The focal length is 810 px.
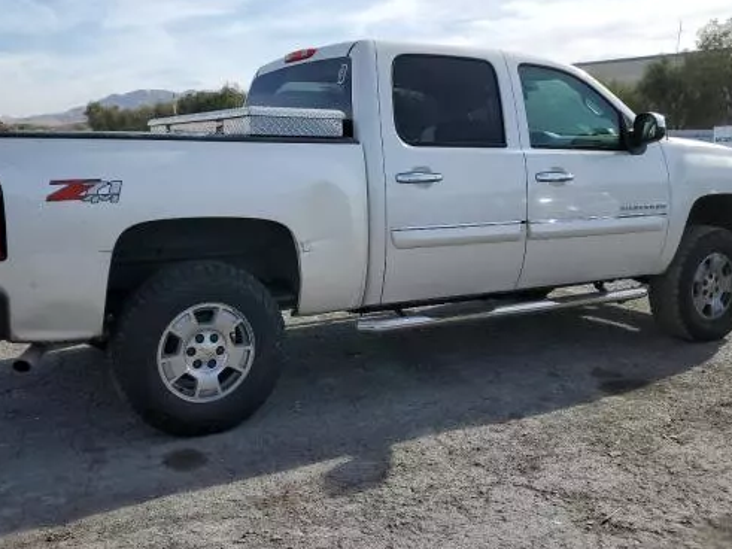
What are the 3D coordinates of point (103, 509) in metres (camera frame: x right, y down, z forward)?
(-1.11, 1.00, 3.37)

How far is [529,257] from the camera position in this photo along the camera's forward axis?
16.8ft

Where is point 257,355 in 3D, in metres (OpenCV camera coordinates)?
(-0.57, 0.42, 4.19)

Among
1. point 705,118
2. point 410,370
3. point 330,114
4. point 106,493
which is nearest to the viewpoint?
point 106,493

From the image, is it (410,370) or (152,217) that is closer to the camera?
(152,217)

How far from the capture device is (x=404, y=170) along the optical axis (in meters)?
4.51

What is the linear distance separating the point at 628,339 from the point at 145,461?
12.8 feet

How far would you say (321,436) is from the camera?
13.9 ft

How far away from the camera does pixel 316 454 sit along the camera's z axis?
399cm

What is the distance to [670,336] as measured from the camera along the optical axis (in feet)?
20.5

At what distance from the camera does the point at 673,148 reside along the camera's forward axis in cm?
578

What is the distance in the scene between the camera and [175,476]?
3.70 metres

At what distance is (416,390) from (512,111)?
5.99ft

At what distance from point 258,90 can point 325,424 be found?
258 cm

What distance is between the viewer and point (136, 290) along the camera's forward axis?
399 cm

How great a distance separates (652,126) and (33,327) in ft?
13.2

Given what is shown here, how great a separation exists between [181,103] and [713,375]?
31.1 feet

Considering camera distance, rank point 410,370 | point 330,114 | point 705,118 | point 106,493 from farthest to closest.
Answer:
point 705,118, point 410,370, point 330,114, point 106,493

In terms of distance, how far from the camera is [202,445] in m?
4.07

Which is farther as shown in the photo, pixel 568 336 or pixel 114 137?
pixel 568 336

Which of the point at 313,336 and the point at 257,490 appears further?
the point at 313,336

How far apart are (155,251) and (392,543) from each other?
196cm

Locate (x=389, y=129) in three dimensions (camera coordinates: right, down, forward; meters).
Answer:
(0.13, -0.81, 4.52)
